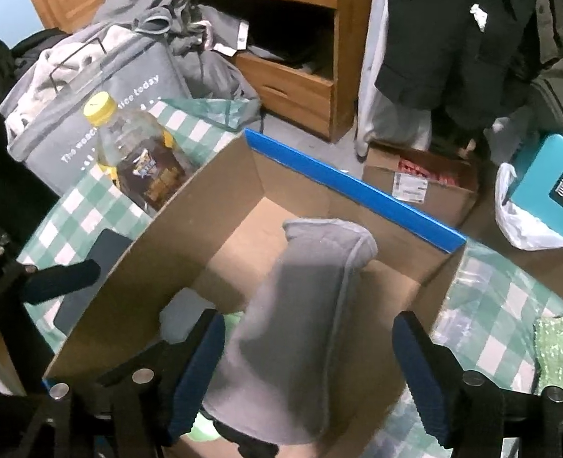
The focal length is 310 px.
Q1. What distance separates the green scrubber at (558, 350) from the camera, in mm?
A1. Roughly 218 millimeters from the viewpoint.

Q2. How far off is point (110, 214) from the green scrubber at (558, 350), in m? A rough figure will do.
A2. Just about 0.61 meters.

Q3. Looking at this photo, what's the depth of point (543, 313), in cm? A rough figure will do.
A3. 25 centimeters from the camera.

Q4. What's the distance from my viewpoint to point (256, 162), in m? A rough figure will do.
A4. About 0.32 meters from the camera.

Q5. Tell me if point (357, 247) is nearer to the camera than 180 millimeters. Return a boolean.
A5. false

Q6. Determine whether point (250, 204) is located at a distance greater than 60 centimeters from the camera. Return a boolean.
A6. false

